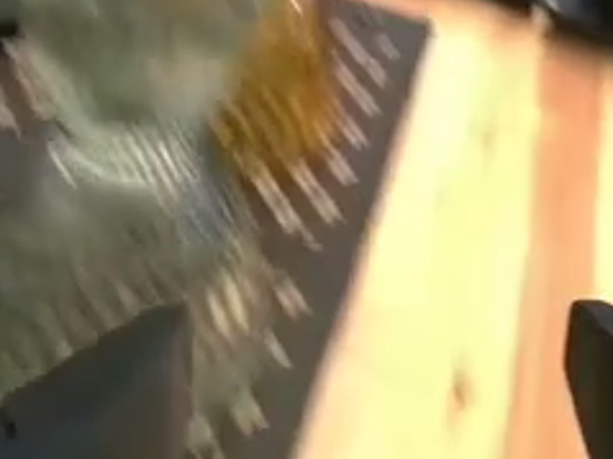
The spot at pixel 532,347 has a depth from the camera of 39.4 centimeters.
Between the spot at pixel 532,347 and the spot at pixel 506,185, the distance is 11.0 centimeters.
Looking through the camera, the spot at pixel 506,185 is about 47.0 centimeters away.
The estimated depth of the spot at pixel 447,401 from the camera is 36.3 centimeters.
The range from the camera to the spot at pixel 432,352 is 38.0 centimeters.
